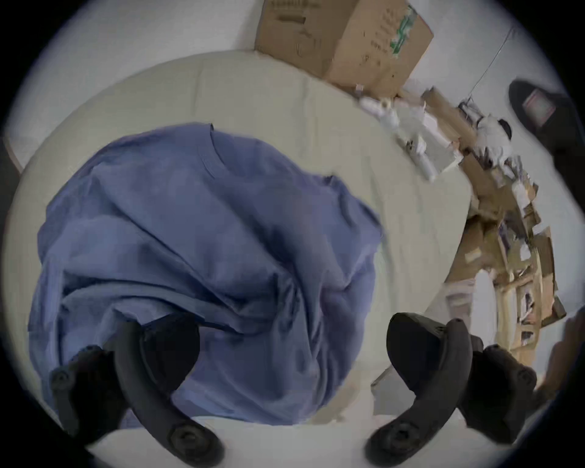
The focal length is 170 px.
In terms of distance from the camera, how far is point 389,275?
18.7 cm

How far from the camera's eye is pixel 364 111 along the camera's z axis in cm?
38.8

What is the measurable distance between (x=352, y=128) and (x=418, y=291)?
0.33 meters

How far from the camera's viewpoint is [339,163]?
0.24 m

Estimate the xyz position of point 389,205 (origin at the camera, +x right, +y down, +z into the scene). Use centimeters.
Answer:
(14.7, -4.5, 23.6)

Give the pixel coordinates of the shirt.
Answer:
(206, 237)

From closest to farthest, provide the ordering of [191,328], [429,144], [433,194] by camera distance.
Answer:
[191,328] → [433,194] → [429,144]

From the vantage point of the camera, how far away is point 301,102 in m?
0.30

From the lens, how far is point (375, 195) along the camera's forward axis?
23.5 centimetres

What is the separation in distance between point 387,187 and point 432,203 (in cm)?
14.7

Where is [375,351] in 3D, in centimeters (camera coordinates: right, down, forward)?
(9.0, 12.7, 14.7)

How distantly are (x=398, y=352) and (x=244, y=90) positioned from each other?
1.505 ft

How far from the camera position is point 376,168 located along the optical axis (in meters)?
0.27

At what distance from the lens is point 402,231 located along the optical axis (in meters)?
0.22

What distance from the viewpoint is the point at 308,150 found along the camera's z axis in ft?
0.77

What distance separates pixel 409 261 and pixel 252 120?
318 mm

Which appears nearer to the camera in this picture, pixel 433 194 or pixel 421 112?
pixel 433 194

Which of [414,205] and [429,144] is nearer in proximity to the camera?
[414,205]
